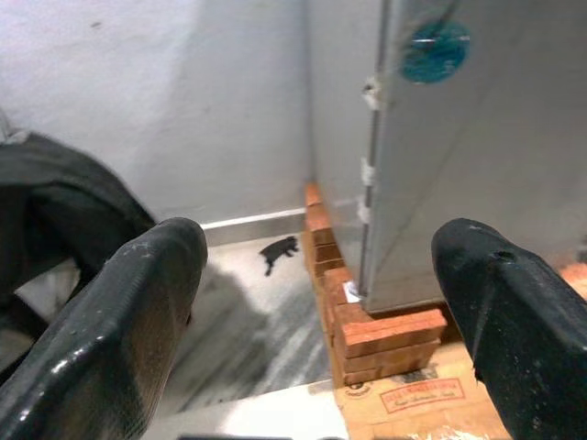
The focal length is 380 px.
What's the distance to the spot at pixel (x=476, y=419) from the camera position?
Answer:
75.8 centimeters.
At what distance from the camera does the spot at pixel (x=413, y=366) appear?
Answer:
81.2 centimeters.
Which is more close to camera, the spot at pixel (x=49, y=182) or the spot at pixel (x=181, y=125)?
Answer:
The spot at pixel (x=49, y=182).
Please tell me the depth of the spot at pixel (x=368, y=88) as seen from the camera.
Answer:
45.9 centimeters.
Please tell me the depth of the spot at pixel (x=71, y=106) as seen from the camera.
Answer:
82.1 centimeters.
